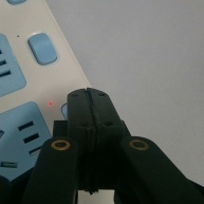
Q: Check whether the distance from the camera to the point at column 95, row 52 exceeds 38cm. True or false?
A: false
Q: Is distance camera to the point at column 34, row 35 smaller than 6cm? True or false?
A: false
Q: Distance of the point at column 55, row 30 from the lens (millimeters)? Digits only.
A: 131
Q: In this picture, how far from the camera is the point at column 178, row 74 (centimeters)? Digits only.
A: 18.4
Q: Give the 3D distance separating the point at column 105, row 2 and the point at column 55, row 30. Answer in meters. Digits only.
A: 0.070
